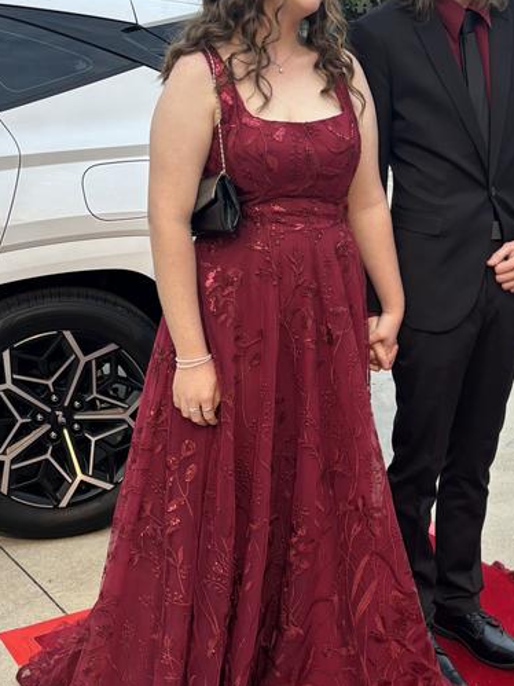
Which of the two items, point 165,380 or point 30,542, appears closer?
point 165,380

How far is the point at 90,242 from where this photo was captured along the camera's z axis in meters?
3.33

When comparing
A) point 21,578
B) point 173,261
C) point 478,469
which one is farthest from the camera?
point 21,578

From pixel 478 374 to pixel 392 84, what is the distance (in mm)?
739

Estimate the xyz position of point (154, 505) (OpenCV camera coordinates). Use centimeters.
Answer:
(-21, 34, 238)

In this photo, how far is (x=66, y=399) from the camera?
342 centimetres

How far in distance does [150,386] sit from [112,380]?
3.64ft

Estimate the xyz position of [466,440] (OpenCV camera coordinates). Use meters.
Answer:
(0.53, 0.25, 2.77)

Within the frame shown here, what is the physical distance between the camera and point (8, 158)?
3.28m

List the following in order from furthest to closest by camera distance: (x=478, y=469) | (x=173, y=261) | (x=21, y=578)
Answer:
(x=21, y=578) > (x=478, y=469) > (x=173, y=261)

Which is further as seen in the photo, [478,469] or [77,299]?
[77,299]

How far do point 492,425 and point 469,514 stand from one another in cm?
25

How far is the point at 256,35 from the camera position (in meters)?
2.18

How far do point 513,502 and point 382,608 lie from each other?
1.45 m

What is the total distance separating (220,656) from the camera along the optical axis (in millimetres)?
2379

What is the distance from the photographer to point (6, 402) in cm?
335

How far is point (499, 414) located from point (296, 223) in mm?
838

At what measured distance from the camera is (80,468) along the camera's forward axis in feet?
11.4

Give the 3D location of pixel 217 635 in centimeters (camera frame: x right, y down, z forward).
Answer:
(-8, 61, 237)

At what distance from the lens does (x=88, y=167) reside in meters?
3.35

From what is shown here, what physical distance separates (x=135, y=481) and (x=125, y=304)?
1134 millimetres

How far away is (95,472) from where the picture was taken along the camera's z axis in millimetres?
3520
